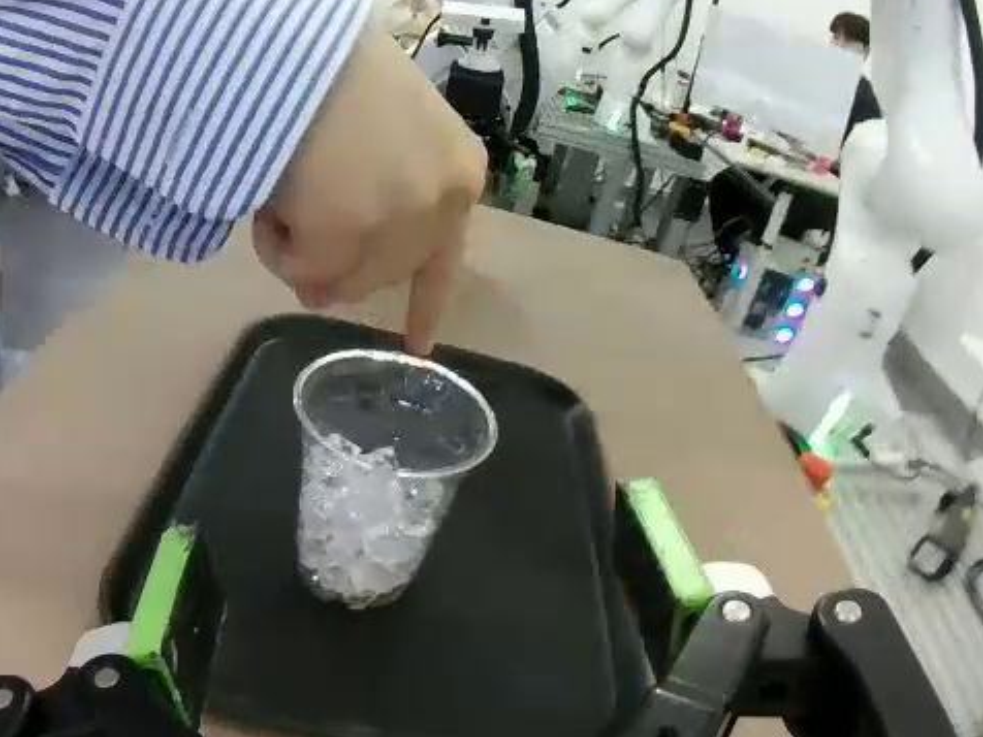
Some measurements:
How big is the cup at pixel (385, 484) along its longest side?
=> 12.4 centimeters.
